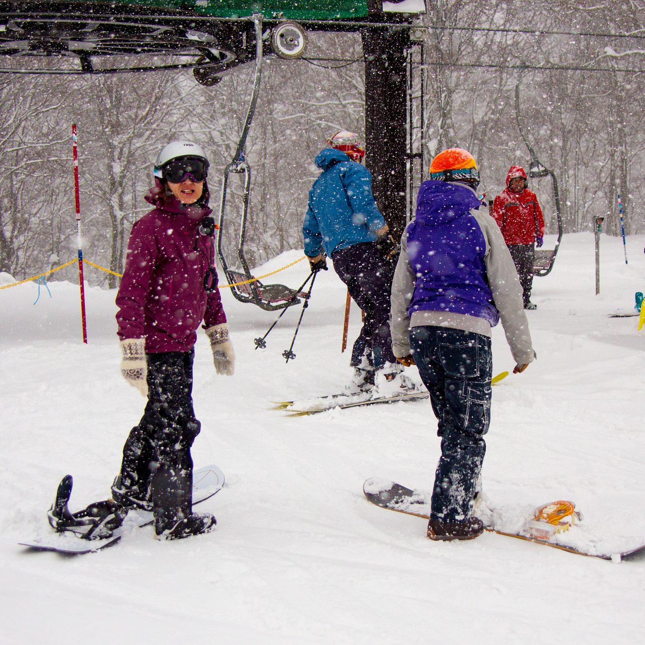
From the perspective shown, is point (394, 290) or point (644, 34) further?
point (644, 34)

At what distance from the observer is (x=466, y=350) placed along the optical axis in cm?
277

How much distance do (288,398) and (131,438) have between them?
259 centimetres

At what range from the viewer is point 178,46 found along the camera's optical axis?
7.71 meters

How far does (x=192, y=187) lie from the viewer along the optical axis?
2.91 m

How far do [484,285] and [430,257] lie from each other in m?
0.28

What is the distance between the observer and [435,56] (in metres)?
20.0

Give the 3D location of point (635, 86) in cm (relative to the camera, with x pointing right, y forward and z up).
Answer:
(1280, 2564, 963)

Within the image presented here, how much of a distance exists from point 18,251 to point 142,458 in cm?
3081

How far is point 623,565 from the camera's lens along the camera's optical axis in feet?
8.04

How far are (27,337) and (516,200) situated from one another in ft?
24.9

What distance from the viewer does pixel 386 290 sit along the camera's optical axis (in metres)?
5.05

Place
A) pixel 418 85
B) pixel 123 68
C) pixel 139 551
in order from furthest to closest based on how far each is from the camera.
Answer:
pixel 418 85 → pixel 123 68 → pixel 139 551

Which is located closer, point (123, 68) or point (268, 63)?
point (123, 68)

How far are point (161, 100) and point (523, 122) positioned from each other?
55.7 feet

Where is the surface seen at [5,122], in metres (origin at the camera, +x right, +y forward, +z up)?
(-9.18, 18.19, 5.79)

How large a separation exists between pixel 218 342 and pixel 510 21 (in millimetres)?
23711

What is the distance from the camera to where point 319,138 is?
2786 centimetres

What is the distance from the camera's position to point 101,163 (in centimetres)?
2819

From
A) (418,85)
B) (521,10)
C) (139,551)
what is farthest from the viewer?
(521,10)

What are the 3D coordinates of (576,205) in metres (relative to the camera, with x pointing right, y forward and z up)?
(15.66, 38.72, 7.24)

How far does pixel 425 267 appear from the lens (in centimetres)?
292

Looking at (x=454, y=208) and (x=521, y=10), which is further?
(x=521, y=10)
